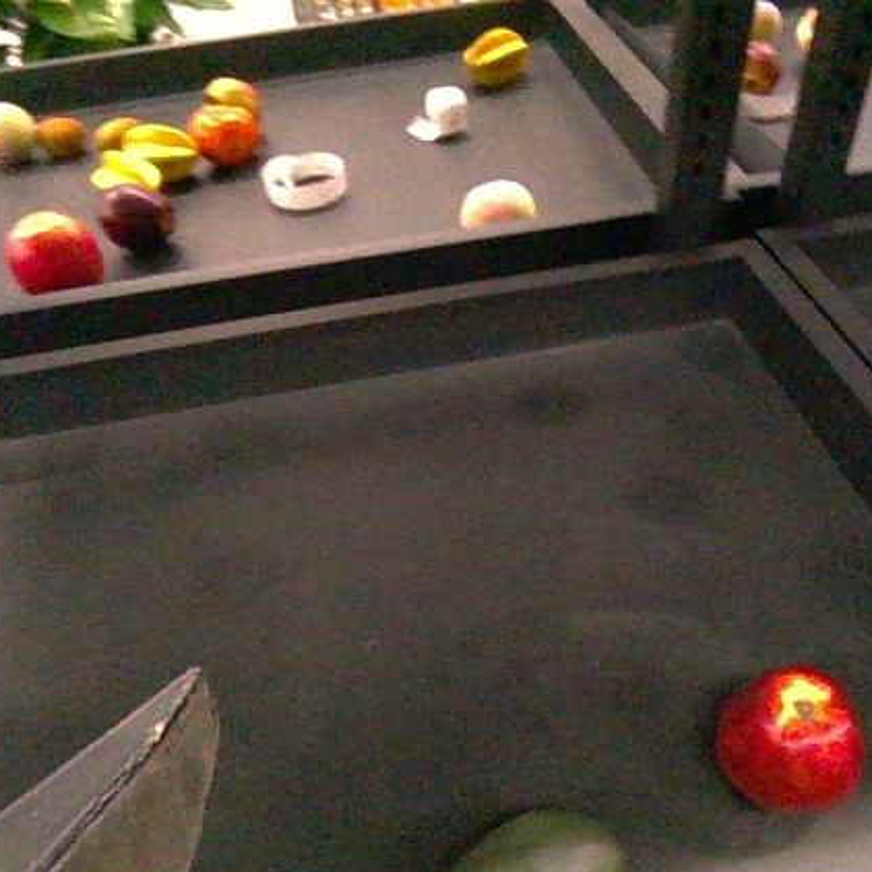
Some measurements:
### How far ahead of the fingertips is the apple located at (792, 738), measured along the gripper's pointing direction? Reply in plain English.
Looking down the gripper's axis, the fingertips are behind the apple located at (792, 738) by 24.0 centimetres.

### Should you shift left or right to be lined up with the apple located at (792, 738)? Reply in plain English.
With respect to the fingers, the apple located at (792, 738) is located on the right.

